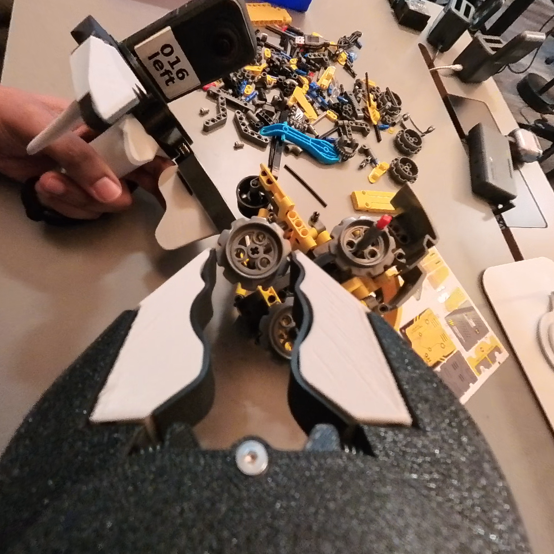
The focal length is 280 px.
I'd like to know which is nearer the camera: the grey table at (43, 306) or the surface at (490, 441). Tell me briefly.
The grey table at (43, 306), it seems.

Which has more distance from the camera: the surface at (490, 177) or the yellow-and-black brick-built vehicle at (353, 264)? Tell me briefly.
I'd go with the surface at (490, 177).

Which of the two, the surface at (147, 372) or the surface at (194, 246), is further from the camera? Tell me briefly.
It's the surface at (194, 246).

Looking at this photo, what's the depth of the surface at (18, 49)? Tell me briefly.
Roughly 24.7 cm.

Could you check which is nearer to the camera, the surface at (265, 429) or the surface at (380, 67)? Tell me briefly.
I'd say the surface at (265, 429).

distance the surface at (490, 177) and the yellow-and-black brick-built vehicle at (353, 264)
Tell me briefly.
Just about 37.2 cm.

